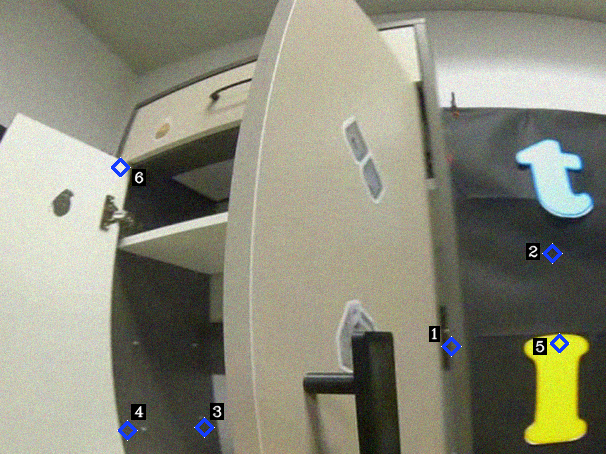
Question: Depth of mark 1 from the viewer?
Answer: 30.8 cm.

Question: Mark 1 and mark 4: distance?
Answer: 51.4 cm.

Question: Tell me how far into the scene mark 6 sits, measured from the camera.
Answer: 60.3 cm.

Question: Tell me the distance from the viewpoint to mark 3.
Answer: 64.3 cm.

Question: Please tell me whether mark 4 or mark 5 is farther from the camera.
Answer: Mark 5.

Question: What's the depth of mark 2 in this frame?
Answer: 82.4 cm.

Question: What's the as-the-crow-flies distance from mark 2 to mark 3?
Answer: 93.2 cm.

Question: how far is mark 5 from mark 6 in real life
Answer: 102.4 cm.

